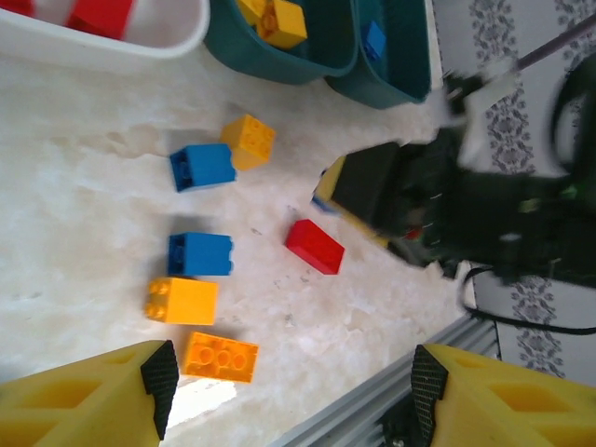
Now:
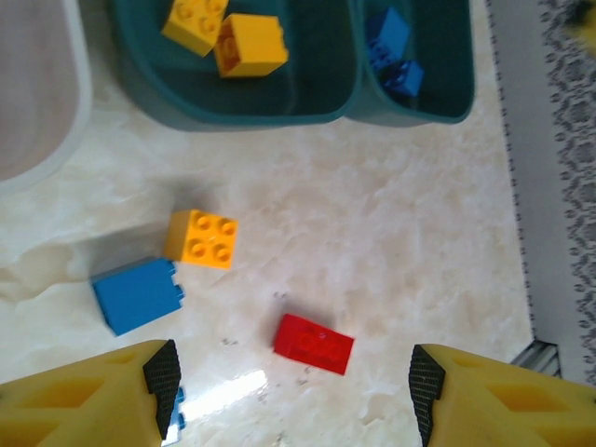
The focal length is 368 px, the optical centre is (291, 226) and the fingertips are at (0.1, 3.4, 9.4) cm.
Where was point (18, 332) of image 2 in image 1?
[122, 179]
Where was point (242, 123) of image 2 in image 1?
[286, 58]
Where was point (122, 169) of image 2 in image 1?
[193, 88]
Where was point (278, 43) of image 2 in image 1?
[302, 23]
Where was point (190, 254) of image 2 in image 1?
[246, 143]
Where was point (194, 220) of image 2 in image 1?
[249, 121]
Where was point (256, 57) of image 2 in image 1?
[288, 29]
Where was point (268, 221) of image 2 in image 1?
[285, 151]
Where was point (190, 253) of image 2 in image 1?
[246, 142]
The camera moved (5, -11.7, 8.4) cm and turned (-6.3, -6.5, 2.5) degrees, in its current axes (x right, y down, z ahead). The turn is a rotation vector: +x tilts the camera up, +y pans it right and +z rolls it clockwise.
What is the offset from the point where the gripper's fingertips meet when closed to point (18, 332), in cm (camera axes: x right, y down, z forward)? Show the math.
In image 1: (122, 179)
Lens distortion: small
Without the rotation = (122, 179) rotated by (6.3, 6.5, -2.5) degrees = (165, 147)
Shift in y = 147 - 332 = -185 px
Pixels from centre = 147 - 226 = -79 px
Depth = (focal length * move down - pixels from centre * move ahead) / shift = (368 * (-11.7) - (-79) * 8.4) / (-185) = (-4305.6 - (-663.6)) / (-185) = -3642 / (-185) = 19.7 cm
Right of the camera ~ -14.9 cm
Down from the camera ~ 5.8 cm
Offset = (right, down, depth) - fingertips = (-14.9, 5.8, 19.7) - (0.1, 3.4, 9.4) = (-15.0, 2.4, 10.3) cm
Would closing now pinch that exact spot? no
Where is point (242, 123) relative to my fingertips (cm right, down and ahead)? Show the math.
In image 1: (286, 58)
Lens distortion: small
Without the rotation = (286, 58) rotated by (6.3, 6.5, -2.5) degrees = (320, 5)
Shift in y = 5 - 123 = -118 px
Pixels from centre = 5 - 226 = -221 px
Depth = (focal length * move down - pixels from centre * move ahead) / shift = (368 * (-11.7) - (-221) * 8.4) / (-118) = (-4305.6 - (-1856.4)) / (-118) = -2449.2 / (-118) = 20.8 cm
Right of the camera = (x - centre x) * depth / focal length = (242 - 291) * 20.8 / 368 = -2.8 cm
Down from the camera = (y - centre y) * depth / focal length = (123 - 226) * 20.8 / 368 = -5.8 cm
Offset = (right, down, depth) - fingertips = (-2.8, -5.8, 20.8) - (0.1, 3.4, 9.4) = (-2.9, -9.2, 11.4) cm
Would closing now pinch that exact spot? no
